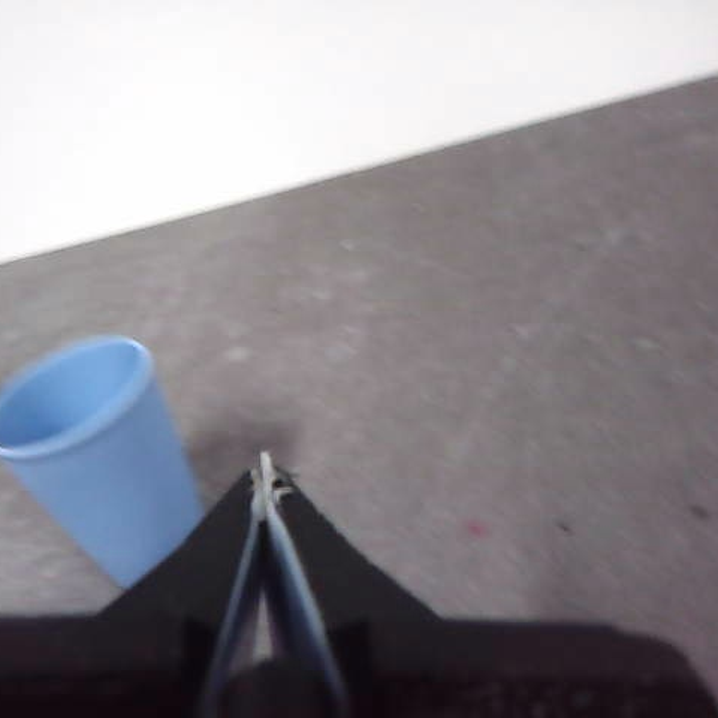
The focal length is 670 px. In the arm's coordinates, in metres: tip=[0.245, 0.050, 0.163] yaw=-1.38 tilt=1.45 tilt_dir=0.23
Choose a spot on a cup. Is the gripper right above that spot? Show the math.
Cup: at (91, 450)
Where the gripper would land: below the picture
Offset right in the picture ≈ -0.091 m
Offset up in the picture ≈ 0.123 m
Picture right, in the arm's axes = (cos(yaw), sin(yaw)) = (cos(-1.38), sin(-1.38)) = (0.190, -0.982)
Picture up, in the arm's axes = (-sin(yaw), cos(yaw)) = (0.982, 0.190)
Move = offset right * picture right + offset up * picture up = -0.091 * (0.190, -0.982) + 0.123 * (0.982, 0.190) = (0.103, 0.113) m
Goal = tip + move = (0.245, 0.050) + (0.103, 0.113) = (0.348, 0.163) m
Length of the move = sqrt(0.103^2 + 0.113^2) = 0.153 m
Lined up (within 0.02 m)? 0.153 >= 0.02, so no
